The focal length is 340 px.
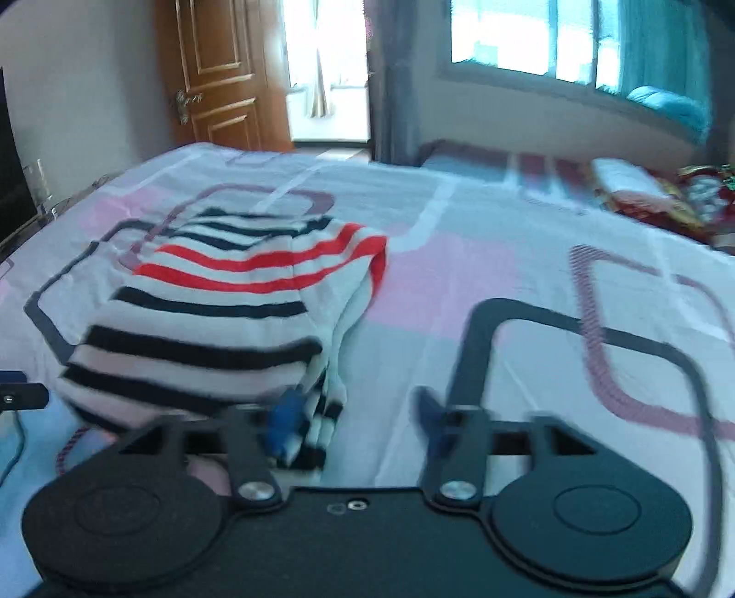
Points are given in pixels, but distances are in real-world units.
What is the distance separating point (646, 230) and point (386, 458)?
0.531 meters

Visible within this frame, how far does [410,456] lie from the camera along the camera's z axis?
7.92 inches

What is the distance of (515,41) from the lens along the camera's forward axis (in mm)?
1287

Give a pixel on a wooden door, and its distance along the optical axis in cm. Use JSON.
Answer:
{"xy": [216, 74], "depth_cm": 152.7}

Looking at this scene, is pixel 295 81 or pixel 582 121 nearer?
pixel 582 121

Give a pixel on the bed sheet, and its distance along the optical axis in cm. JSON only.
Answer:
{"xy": [528, 285], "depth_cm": 31.9}

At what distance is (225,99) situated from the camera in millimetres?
1661

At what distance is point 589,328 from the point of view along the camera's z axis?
26.9 cm

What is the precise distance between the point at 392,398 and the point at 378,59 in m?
1.865

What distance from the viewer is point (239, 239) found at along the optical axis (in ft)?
1.108

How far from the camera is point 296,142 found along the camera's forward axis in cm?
336.6

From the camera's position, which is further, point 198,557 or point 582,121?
point 582,121

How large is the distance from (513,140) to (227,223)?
1.786m

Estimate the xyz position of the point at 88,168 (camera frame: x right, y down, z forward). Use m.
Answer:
(-1.339, -0.722, 1.190)

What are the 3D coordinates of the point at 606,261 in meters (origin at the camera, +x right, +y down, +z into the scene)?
(0.306, -0.064, 0.341)

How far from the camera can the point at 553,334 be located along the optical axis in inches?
10.54

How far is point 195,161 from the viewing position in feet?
2.141

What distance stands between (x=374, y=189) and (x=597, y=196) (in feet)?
4.164

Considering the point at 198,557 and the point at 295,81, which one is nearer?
the point at 198,557
